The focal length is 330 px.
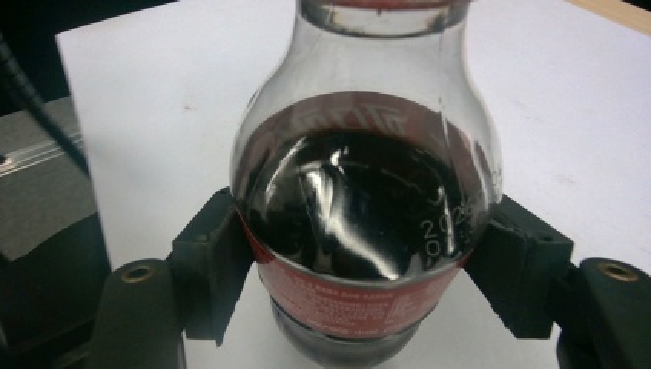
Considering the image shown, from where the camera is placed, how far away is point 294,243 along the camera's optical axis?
0.231 ft

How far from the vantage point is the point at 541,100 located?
0.261 metres

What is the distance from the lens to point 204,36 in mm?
342

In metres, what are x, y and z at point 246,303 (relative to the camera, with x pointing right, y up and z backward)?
(-0.042, -0.063, -0.177)

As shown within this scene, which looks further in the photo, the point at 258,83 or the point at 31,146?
the point at 31,146

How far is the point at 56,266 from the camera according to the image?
29.0 centimetres

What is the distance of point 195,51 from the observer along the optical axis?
0.325 meters

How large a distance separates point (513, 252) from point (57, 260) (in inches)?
14.23

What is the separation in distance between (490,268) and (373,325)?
3.4 centimetres

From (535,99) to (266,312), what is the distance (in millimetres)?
255

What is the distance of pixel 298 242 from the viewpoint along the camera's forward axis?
0.070 metres

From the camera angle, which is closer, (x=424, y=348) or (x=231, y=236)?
(x=231, y=236)

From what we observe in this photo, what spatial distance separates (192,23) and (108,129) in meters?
0.163

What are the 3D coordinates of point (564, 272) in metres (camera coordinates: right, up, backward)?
(0.052, -0.019, -0.072)

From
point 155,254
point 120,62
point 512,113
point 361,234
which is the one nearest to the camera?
point 361,234

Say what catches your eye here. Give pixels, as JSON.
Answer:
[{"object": "small clear cola bottle", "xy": [364, 202]}]

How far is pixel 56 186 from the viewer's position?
1.009 meters

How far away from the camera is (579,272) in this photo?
6.7 cm
